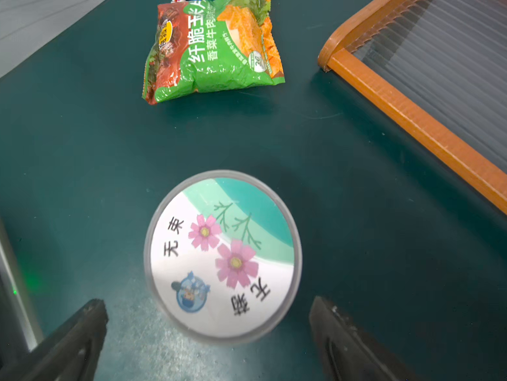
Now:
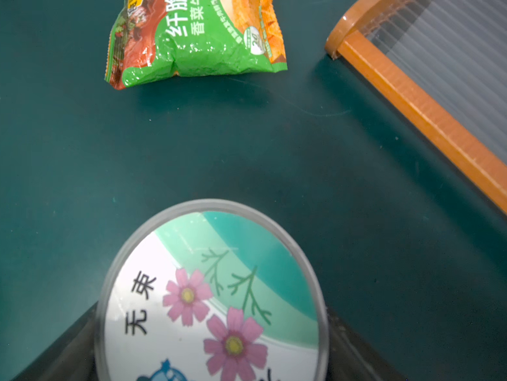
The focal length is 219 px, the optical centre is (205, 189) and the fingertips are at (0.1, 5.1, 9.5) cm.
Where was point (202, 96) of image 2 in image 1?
[217, 107]
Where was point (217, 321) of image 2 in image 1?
[224, 248]
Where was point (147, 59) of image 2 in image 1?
[173, 81]
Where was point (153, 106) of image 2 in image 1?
[178, 117]
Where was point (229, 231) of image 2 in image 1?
[233, 190]
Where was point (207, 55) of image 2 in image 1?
[220, 74]
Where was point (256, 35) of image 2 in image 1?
[259, 57]
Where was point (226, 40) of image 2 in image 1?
[234, 62]
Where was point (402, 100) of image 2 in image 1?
[382, 102]
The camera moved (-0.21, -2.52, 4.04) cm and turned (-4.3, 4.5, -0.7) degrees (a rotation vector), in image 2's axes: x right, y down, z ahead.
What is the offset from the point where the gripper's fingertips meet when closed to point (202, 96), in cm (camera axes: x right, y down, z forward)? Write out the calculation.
In image 1: (217, 107)
Lens distortion: small
Without the rotation = (217, 107) rotated by (4.3, -4.5, 0.7) degrees = (201, 88)
Parallax in y = 88 - 96 = -8 px, too small to triangulate
Estimated depth ≈ 19.9 cm
Right of the camera ≈ -0.2 cm
Down from the camera ≈ -7.8 cm
Offset = (right, down, depth) - fingertips = (-0.2, -7.8, 19.9) - (0.1, 5.1, 9.5) = (-0.3, -12.9, 10.4) cm
Between the fingers? no
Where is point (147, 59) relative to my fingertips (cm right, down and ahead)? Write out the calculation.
In image 1: (173, 81)
Lens distortion: small
Without the rotation = (173, 81) rotated by (4.3, -4.5, 0.7) degrees = (155, 57)
Parallax in x = 155 - 147 = 8 px, too small to triangulate
Estimated depth ≈ 17.5 cm
Right of the camera ≈ -4.7 cm
Down from the camera ≈ -9.7 cm
Offset = (right, down, depth) - fingertips = (-4.7, -9.7, 17.5) - (0.1, 5.1, 9.5) = (-4.8, -14.8, 8.0) cm
Between the fingers? no
